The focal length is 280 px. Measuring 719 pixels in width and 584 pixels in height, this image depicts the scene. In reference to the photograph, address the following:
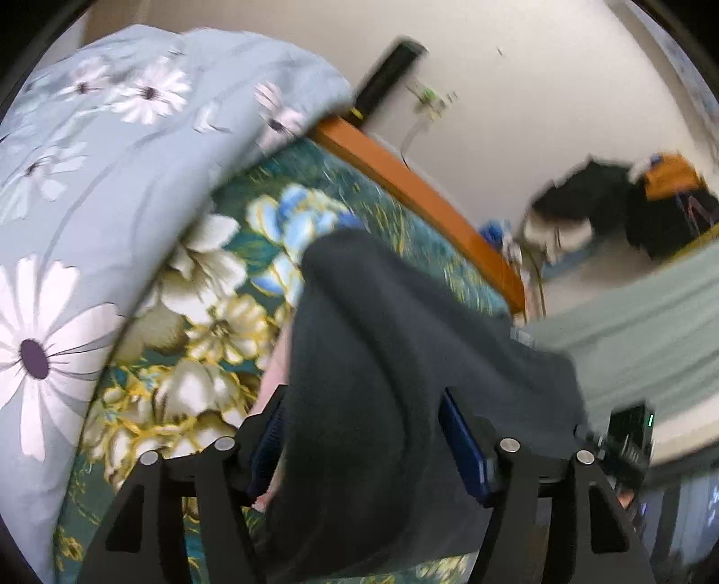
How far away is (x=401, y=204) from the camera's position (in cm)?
54.6

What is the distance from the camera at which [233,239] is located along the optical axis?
12.82 inches

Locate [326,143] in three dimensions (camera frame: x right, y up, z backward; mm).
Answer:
(-72, 342, -485)

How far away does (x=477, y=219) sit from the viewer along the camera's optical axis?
172.6cm

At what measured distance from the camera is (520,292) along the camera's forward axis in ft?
2.229

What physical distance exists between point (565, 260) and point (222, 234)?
1.772 m

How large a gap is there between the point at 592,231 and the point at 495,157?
2.357 ft

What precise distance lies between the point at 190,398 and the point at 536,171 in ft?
6.049

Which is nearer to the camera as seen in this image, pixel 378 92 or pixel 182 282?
pixel 182 282

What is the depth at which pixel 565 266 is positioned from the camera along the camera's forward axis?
1357mm

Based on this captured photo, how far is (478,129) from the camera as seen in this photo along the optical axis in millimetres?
1217

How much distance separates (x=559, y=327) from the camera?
94.2 centimetres

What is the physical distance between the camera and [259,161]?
37.9 centimetres

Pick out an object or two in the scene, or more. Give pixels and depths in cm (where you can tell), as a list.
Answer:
- grey daisy-print quilt (90, 180)
- teal flowered blanket (216, 315): 28.7 cm
- dark garment (396, 360)

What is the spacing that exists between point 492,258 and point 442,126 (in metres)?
1.149

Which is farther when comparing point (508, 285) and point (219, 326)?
point (508, 285)

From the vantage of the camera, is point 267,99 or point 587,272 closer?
point 267,99

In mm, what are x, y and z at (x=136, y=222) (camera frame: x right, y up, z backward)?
(-237, 92, -205)
